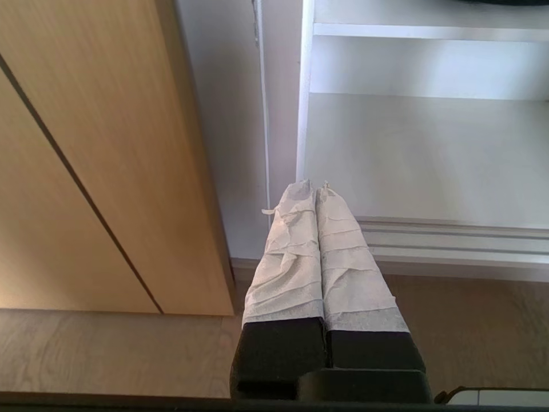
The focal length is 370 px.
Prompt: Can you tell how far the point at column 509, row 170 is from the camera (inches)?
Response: ~36.7 inches

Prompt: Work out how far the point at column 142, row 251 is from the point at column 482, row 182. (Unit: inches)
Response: ~31.8 inches

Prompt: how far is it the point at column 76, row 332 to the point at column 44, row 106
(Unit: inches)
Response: ~22.4 inches

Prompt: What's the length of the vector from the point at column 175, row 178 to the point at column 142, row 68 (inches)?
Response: ~5.6 inches

